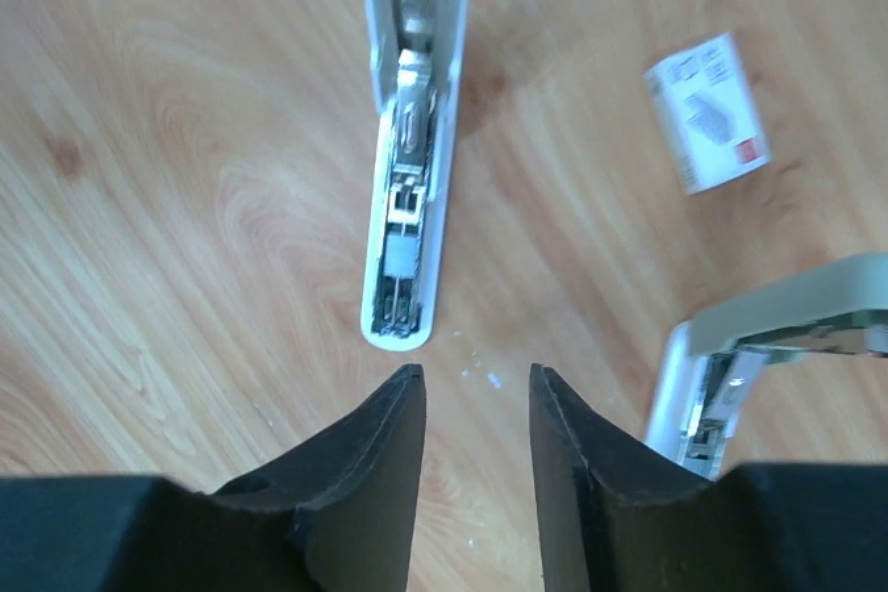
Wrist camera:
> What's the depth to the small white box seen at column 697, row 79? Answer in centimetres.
Somewhere near 22.0 cm.
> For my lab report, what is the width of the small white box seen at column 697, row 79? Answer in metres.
Something like 0.035 m.
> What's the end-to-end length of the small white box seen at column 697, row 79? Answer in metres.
Around 0.053 m long.
